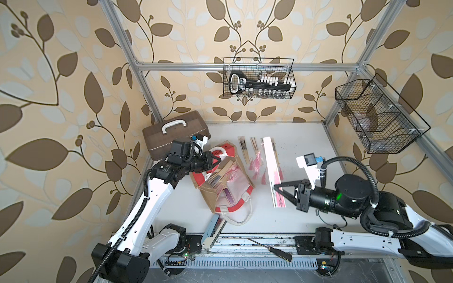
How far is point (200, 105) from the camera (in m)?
1.147
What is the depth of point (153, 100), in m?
1.116
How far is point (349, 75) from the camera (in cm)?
97.9
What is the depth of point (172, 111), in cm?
119.5
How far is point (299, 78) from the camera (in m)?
0.993
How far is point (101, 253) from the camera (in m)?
0.376
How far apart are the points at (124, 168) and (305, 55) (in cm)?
109.1
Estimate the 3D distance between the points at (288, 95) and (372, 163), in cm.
54.2
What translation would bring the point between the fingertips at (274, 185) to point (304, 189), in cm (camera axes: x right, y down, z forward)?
5.3, -1.2, -8.8
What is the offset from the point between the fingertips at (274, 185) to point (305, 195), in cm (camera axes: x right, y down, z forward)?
5.6, 0.3, -9.1
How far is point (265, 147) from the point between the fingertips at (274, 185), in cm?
11.5
